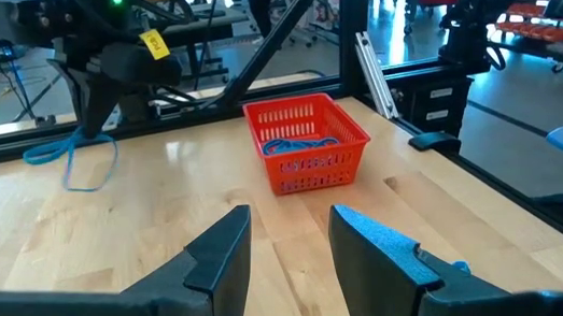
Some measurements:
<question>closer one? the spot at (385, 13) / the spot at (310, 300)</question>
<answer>the spot at (310, 300)</answer>
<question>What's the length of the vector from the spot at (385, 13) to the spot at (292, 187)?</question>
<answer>3871 millimeters</answer>
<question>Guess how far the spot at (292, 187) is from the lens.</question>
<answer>367 millimeters</answer>
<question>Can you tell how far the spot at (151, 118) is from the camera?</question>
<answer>542 millimeters</answer>
